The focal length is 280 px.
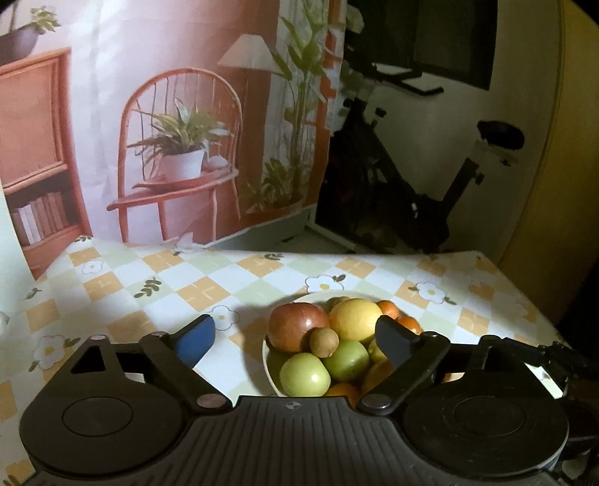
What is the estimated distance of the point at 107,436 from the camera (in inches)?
1.58

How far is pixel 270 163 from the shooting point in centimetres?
103.5

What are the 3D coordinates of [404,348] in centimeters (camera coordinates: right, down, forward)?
(4.5, 3.9, 10.3)

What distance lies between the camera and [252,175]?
1002 mm

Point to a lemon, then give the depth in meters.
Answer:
(355, 318), 0.288 meters

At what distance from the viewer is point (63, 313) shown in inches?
11.19

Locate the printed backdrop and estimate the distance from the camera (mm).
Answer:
(168, 123), 659 mm

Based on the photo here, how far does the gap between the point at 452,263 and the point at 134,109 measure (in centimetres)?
83.0

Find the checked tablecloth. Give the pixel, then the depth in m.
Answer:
(157, 288), 0.364 m

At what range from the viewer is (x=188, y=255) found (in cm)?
44.0

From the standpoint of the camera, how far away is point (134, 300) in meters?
0.336

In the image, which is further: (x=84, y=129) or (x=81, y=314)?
(x=84, y=129)

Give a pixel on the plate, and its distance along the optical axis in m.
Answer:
(270, 365), 0.264 m

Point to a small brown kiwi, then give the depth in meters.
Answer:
(324, 341), 0.248 meters

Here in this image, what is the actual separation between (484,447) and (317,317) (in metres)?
0.240

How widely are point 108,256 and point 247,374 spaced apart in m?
0.324

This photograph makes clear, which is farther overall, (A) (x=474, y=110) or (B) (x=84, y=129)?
(A) (x=474, y=110)

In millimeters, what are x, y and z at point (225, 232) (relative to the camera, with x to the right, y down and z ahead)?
(-255, -78, 1024)

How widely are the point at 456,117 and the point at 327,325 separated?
134.0cm

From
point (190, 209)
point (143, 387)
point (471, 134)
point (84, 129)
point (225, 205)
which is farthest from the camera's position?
point (471, 134)

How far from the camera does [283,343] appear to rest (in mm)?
263

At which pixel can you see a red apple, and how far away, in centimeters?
(297, 326), 26.4 centimeters

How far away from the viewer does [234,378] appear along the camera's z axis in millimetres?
267
